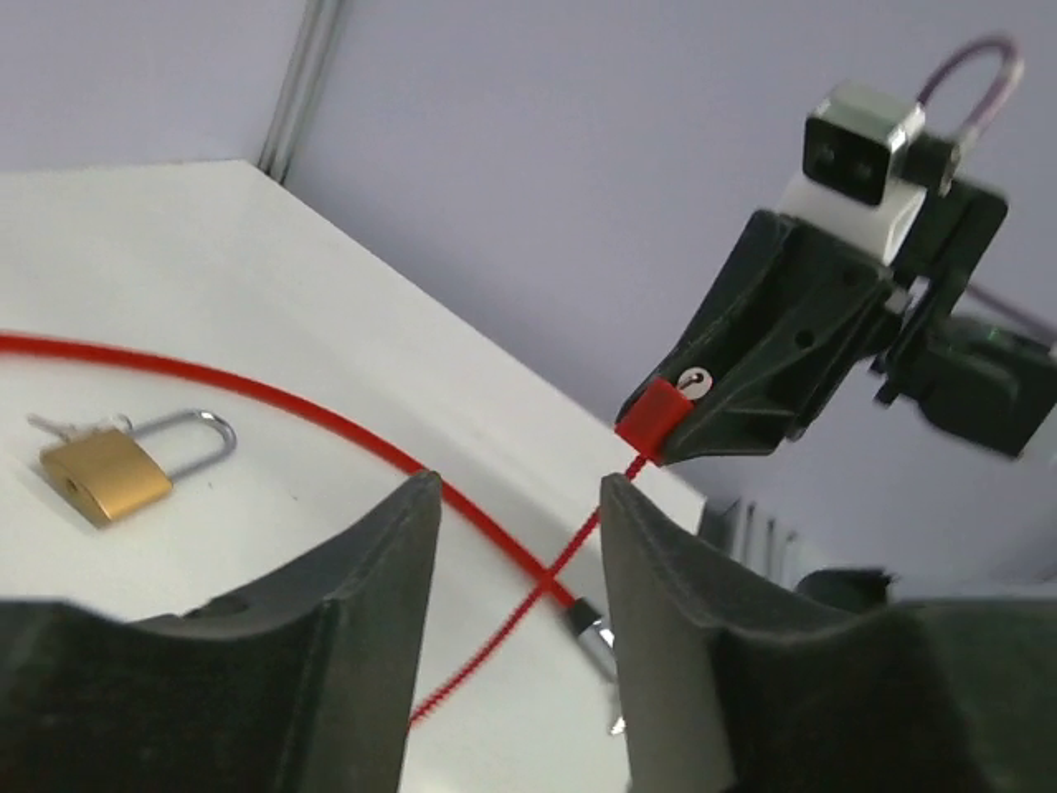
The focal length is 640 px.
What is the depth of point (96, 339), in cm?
46.6
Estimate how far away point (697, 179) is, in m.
0.677
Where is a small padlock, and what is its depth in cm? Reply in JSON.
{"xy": [101, 470], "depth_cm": 37.4}
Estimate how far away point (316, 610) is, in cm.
7.2
